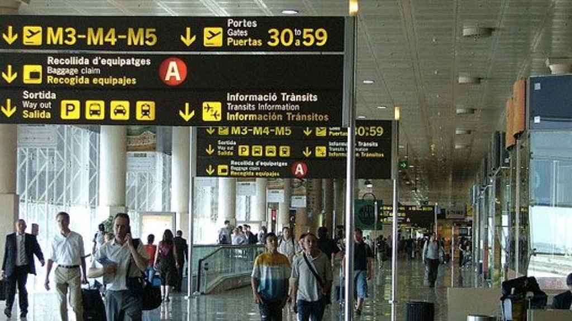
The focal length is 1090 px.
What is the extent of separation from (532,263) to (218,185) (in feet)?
126

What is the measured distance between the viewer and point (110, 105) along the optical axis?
38.7ft

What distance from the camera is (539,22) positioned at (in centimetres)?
2247

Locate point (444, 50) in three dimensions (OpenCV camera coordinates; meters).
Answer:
(3.83, -2.64, 26.17)

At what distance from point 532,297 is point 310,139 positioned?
10329mm

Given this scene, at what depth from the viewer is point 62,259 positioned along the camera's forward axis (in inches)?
644

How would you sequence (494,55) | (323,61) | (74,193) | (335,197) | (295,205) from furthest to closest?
1. (335,197)
2. (295,205)
3. (74,193)
4. (494,55)
5. (323,61)

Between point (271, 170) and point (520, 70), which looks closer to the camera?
point (271, 170)

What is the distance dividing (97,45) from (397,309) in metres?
14.4

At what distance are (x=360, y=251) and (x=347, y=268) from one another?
12420 millimetres

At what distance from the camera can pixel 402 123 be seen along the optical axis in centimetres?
4422

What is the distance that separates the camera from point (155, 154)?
3891cm

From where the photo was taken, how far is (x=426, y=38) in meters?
24.5

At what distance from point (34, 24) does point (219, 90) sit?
215cm

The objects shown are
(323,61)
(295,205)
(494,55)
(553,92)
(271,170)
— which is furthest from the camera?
(295,205)

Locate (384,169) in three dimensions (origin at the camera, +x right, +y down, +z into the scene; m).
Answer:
(2.06, 0.19, 22.75)

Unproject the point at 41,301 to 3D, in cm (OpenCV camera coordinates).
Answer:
(-557, 321, 2473)

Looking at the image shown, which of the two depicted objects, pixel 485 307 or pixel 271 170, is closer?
pixel 485 307

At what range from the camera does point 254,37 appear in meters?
11.3

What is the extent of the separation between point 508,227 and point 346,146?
366 cm

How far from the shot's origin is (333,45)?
36.4 feet

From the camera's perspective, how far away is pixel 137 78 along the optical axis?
1170 centimetres
